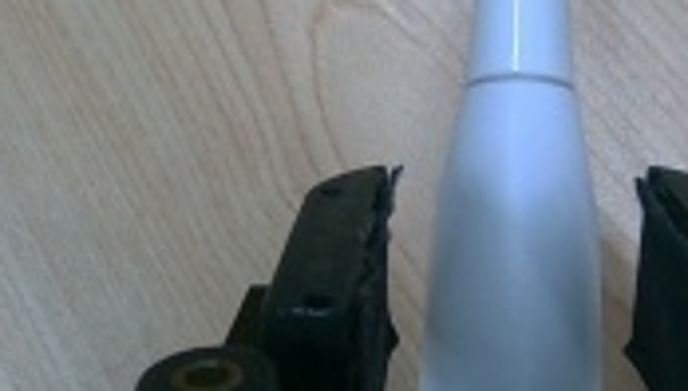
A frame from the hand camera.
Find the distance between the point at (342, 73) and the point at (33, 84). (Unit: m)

0.053 metres

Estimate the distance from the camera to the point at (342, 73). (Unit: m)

0.139 metres

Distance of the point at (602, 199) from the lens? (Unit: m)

0.128 metres

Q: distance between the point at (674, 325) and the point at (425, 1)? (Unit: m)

0.072 metres

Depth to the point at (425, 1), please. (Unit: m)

0.138 metres

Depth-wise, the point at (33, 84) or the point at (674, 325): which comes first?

the point at (674, 325)

